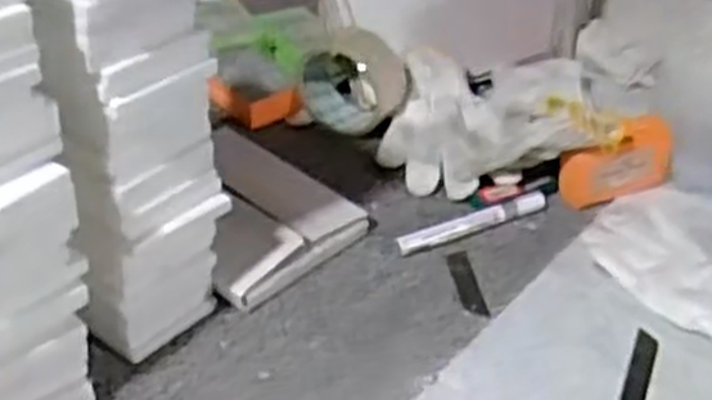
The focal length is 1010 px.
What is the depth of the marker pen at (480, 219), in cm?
84.3
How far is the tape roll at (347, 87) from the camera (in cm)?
94.4
